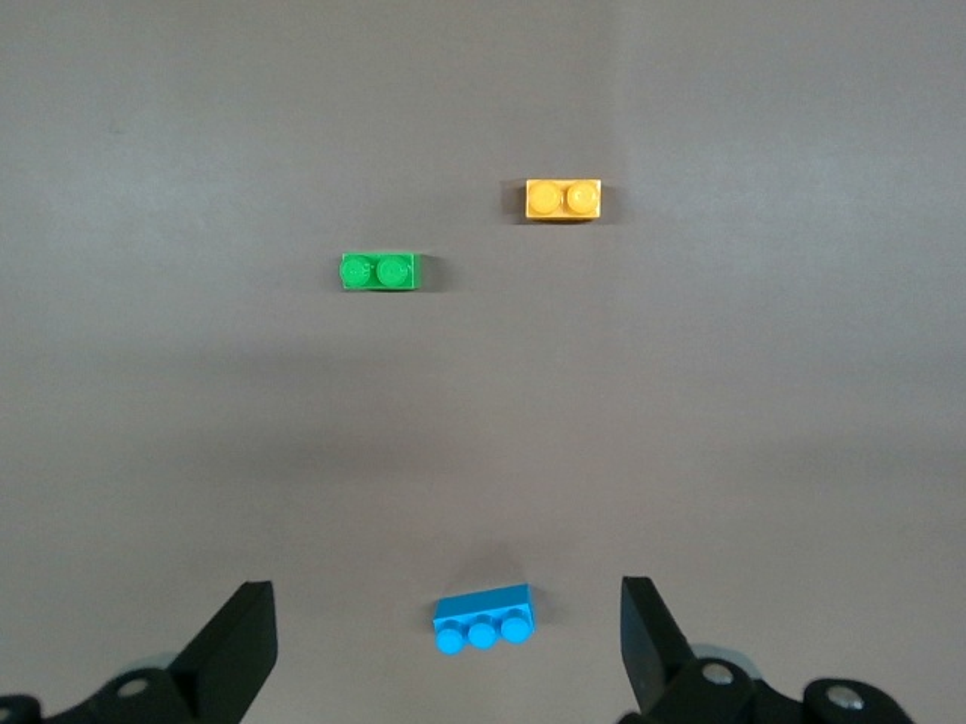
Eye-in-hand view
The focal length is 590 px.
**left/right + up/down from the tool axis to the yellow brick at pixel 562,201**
Right by 7.2 centimeters, then up by 17.4 centimeters

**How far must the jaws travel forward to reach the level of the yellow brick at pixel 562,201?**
34.5 centimeters

